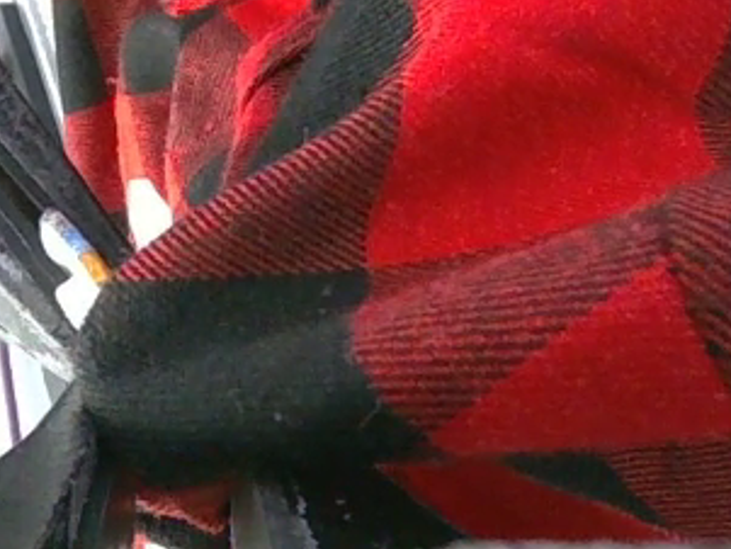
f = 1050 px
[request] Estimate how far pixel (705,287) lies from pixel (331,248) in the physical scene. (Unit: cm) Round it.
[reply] 4 cm.
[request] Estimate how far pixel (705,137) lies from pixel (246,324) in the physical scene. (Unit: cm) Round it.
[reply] 5 cm.
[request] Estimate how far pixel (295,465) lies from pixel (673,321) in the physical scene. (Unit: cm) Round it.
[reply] 3 cm.
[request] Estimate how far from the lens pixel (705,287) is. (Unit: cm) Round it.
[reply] 9 cm.
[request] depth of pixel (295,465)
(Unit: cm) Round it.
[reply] 10 cm.
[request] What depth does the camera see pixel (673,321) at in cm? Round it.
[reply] 9 cm.
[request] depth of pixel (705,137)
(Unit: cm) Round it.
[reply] 12 cm.
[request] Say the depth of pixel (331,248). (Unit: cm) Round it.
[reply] 11 cm.
